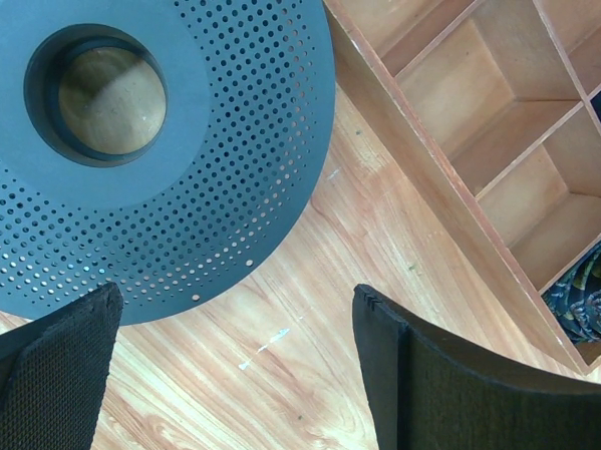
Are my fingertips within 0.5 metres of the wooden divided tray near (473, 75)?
Yes
